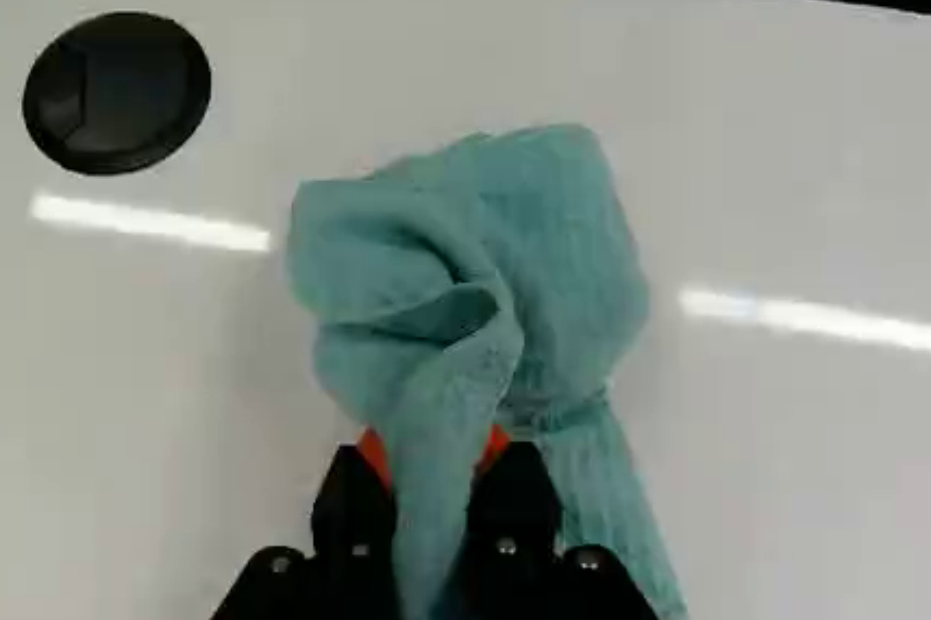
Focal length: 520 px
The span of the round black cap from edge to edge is 3.5 inches.
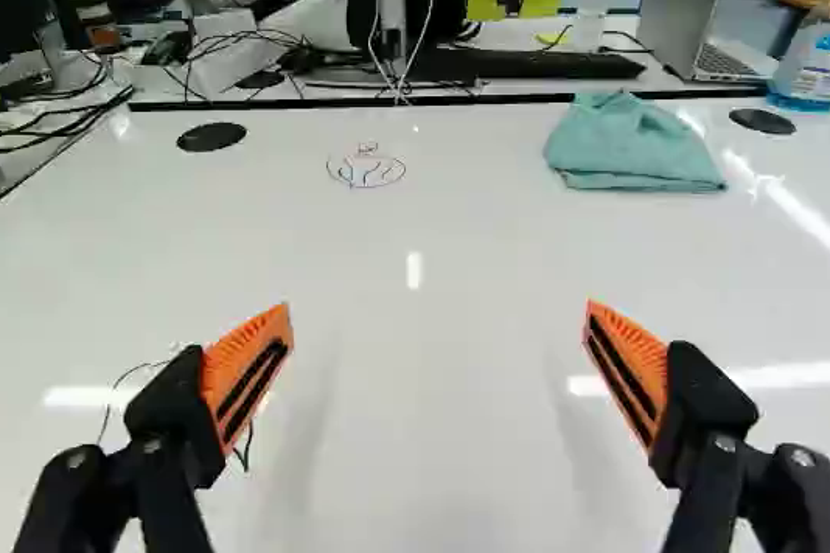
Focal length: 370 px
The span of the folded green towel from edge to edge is 7.7 inches.
